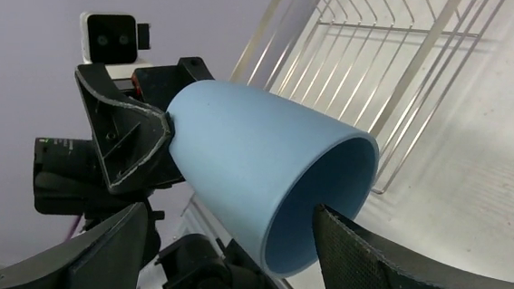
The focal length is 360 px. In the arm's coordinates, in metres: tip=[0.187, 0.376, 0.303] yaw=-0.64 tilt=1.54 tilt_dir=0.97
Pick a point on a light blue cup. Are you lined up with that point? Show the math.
Light blue cup: at (261, 158)
Going straight down, the gripper lands at: (230, 207)
Error right in the image ≈ 0.022 m
Error up in the image ≈ 0.013 m
Image right, in the arm's axes = (cos(yaw), sin(yaw)) = (cos(-0.64), sin(-0.64)) = (0.802, -0.597)
Image up, in the arm's axes = (-sin(yaw), cos(yaw)) = (0.597, 0.802)
Move = error right × image right + error up × image up = 0.022 × (0.802, -0.597) + 0.013 × (0.597, 0.802) = (0.025, -0.003) m
New position = tip + move = (0.187, 0.376) + (0.025, -0.003) = (0.212, 0.373) m
Length of the move = √(0.025² + (-0.003)²) = 0.025 m
Lined up (within 0.02 m)? 0.025 ≥ 0.02, so no
